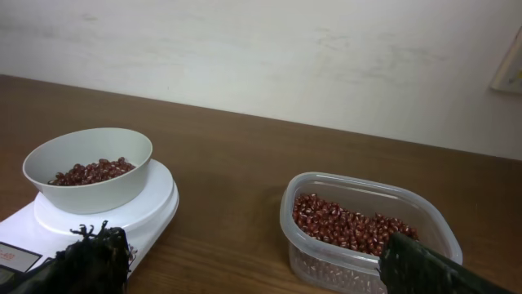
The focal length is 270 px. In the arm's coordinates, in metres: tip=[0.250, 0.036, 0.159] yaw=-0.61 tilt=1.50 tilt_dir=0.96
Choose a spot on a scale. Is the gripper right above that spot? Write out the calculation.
Scale: at (37, 235)
Where the gripper would land: below the image
Offset right in the image ≈ -0.209 m
Offset up in the image ≈ 0.117 m
Image right, in the arm's axes = (cos(yaw), sin(yaw)) = (cos(-0.61), sin(-0.61)) = (0.820, -0.573)
Image up, in the arm's axes = (-sin(yaw), cos(yaw)) = (0.573, 0.820)
Move = offset right × image right + offset up × image up = -0.209 × (0.820, -0.573) + 0.117 × (0.573, 0.820) = (-0.104, 0.216) m
Goal = tip + move = (0.250, 0.036) + (-0.104, 0.216) = (0.146, 0.252) m
Length of the move = √((-0.104)² + 0.216²) = 0.240 m
Lined up (within 0.02 m)? 0.240 ≥ 0.02, so no
